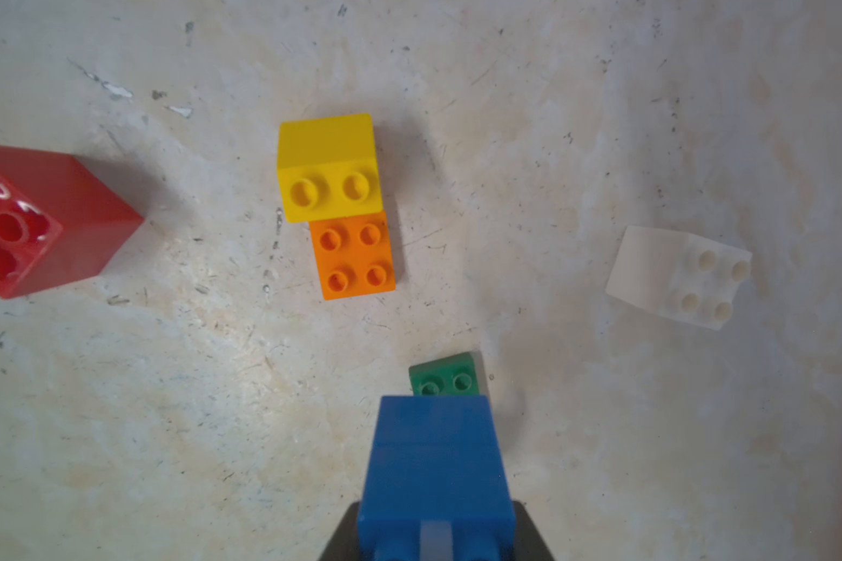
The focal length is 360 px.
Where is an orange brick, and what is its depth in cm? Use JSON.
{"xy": [356, 262], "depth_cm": 15.1}
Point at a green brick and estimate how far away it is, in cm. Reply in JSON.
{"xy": [446, 376], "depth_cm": 17.3}
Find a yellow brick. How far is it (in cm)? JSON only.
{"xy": [326, 167], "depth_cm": 11.4}
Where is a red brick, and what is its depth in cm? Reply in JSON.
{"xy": [23, 216], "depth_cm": 10.9}
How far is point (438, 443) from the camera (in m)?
0.091
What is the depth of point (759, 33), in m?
0.158
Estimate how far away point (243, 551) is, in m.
0.199
